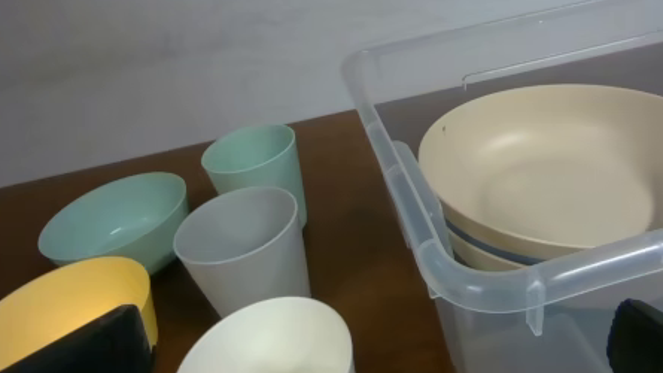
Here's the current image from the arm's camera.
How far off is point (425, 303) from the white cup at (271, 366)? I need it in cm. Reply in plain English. I get 11.9 cm.
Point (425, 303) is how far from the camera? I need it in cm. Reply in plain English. Roughly 33.1 cm.
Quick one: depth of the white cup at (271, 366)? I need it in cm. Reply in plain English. That's 25.9 cm.
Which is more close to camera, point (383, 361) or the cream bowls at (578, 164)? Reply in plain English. The closer one is point (383, 361).
